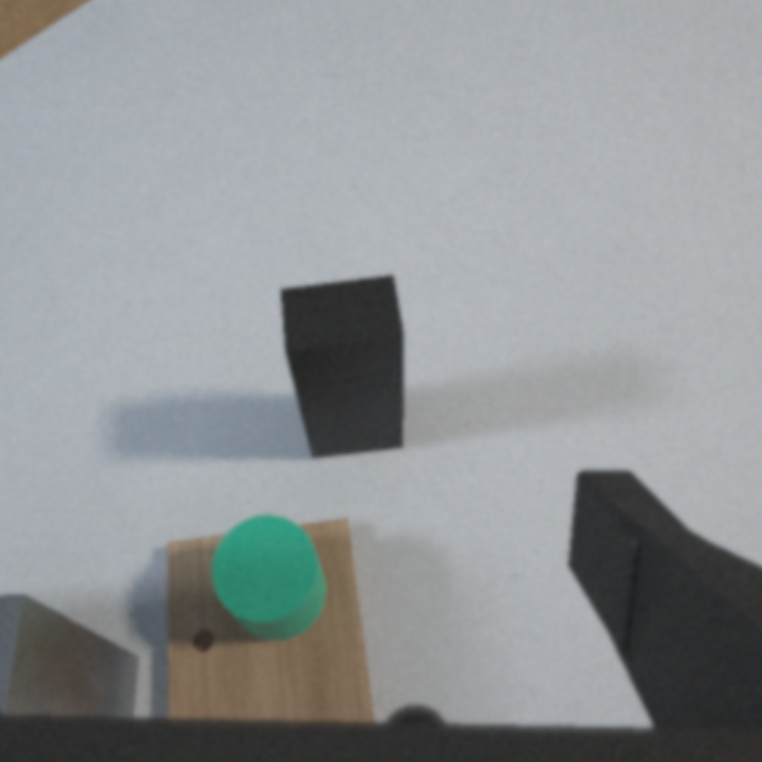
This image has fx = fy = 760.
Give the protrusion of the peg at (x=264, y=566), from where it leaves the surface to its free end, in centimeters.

3.4 cm

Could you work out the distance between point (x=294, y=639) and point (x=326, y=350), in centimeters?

10.8 cm

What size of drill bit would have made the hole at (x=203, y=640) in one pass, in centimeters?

0.8 cm

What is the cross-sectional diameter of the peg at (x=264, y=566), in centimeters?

3.5 cm

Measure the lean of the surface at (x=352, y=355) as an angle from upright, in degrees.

0°

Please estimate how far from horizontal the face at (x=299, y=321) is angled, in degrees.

0°

